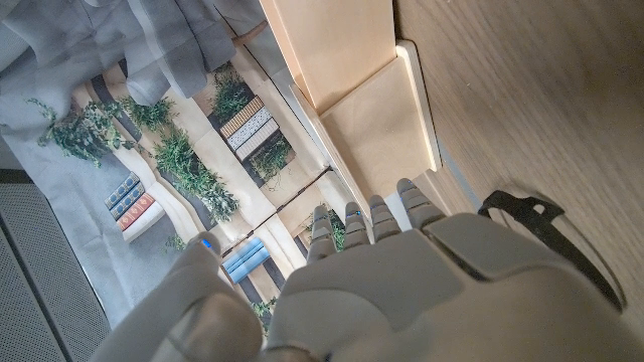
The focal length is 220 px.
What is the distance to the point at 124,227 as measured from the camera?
2.124 ft

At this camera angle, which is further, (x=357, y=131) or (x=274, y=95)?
(x=274, y=95)

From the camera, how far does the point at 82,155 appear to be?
619mm

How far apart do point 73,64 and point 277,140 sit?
618mm

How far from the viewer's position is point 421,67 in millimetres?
215

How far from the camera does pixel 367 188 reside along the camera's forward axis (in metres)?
0.283

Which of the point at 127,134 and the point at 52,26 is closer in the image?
the point at 127,134

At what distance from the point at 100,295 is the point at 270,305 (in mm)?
477

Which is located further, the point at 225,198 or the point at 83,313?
the point at 83,313

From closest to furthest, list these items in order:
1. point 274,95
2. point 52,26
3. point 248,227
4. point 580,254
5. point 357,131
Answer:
point 580,254, point 357,131, point 274,95, point 248,227, point 52,26

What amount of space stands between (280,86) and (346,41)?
39.1cm

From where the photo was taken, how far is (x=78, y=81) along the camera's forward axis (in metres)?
0.596

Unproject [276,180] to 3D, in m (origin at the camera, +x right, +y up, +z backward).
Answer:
(-0.113, 0.019, -0.583)

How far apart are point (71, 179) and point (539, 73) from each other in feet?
3.327

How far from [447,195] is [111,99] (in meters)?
0.794

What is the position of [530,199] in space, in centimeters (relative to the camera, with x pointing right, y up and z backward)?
(15.7, -0.7, -16.6)

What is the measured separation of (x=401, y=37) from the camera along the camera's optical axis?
21.5cm

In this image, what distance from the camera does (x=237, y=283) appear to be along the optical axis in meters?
0.611

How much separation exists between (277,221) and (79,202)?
60.5 cm

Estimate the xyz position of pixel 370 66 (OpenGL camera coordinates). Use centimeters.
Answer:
(5.0, 10.8, -21.7)

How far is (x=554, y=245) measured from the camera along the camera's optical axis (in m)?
0.151

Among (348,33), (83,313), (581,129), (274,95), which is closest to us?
(581,129)

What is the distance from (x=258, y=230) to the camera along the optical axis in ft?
2.012
